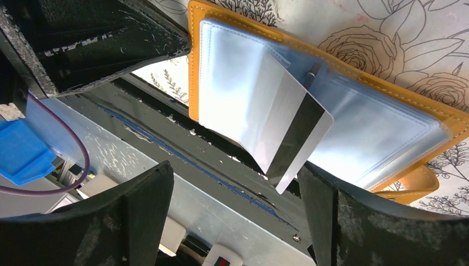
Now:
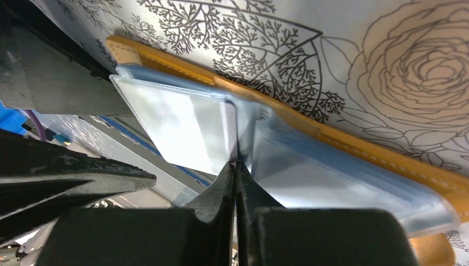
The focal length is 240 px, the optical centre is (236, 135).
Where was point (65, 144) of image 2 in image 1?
[89, 178]
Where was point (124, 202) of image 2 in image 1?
hidden
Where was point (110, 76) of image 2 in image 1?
moved
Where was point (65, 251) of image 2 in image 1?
on the gripper
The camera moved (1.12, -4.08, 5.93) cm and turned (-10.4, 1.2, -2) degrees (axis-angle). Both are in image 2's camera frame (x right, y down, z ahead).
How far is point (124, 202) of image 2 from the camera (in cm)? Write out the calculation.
Same point in image 1: hidden, so can't triangulate
Estimated depth ≈ 51.5 cm
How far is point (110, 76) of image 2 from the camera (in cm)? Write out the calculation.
Same point in image 1: it moved, so can't triangulate
Estimated depth ≈ 11.0 cm
